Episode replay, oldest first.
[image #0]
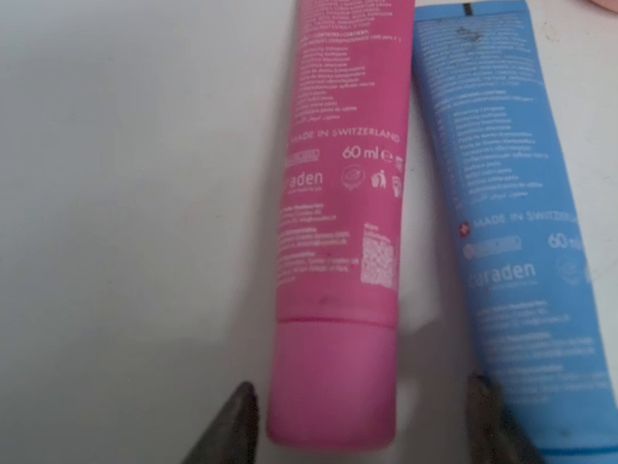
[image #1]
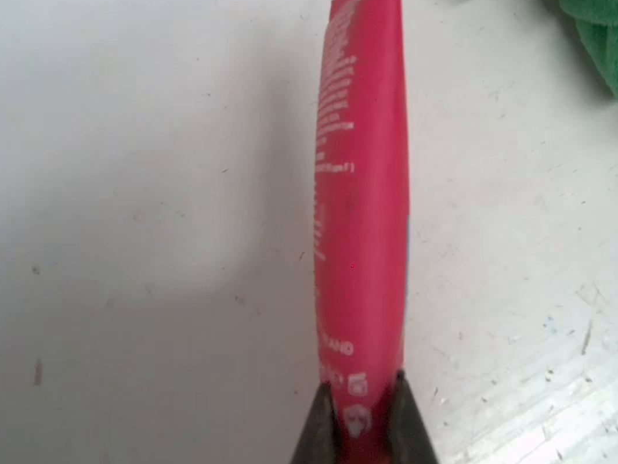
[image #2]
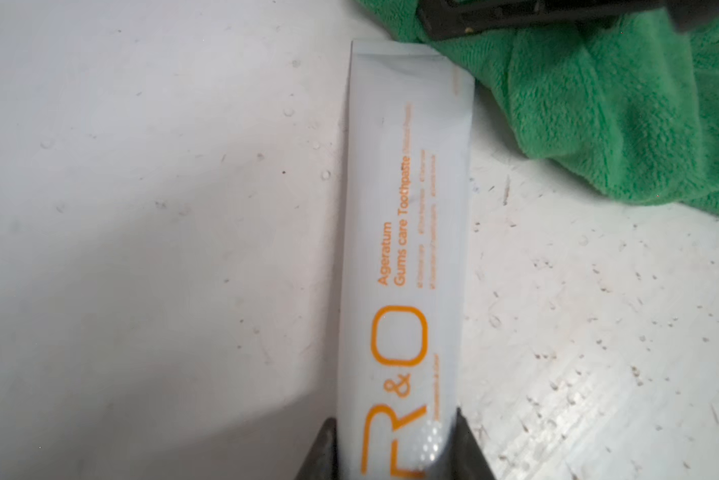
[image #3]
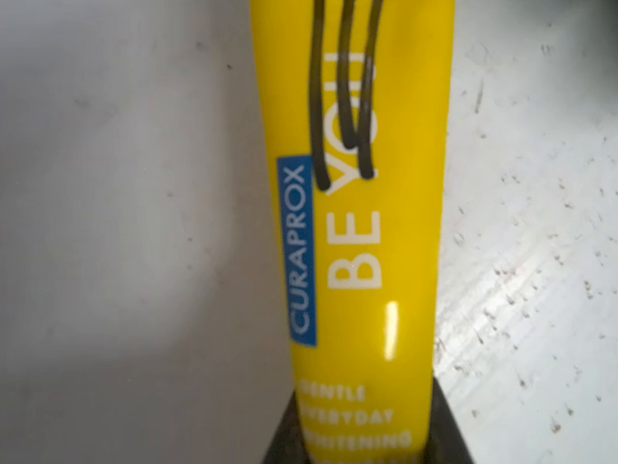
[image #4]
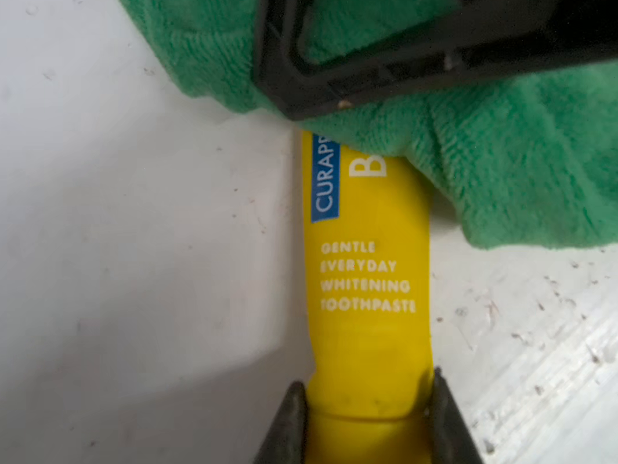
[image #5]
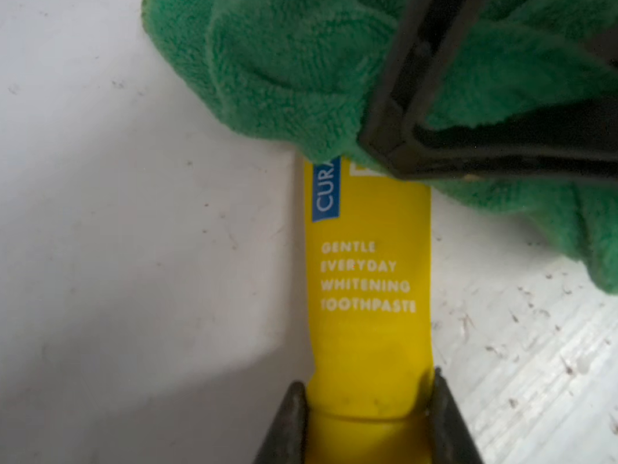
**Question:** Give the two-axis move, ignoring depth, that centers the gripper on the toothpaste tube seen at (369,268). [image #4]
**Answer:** In its own frame, the gripper should go toward the toothpaste tube seen at (369,268) by 3 mm right and 28 mm up.

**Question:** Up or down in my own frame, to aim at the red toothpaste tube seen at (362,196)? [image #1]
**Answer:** In image space, the end effector points at the red toothpaste tube seen at (362,196) after moving up.

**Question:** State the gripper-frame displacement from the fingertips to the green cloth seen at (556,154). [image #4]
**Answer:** Expressed in the hand's own frame, the displacement to the green cloth seen at (556,154) is 39 mm right, 57 mm up and 8 mm forward.

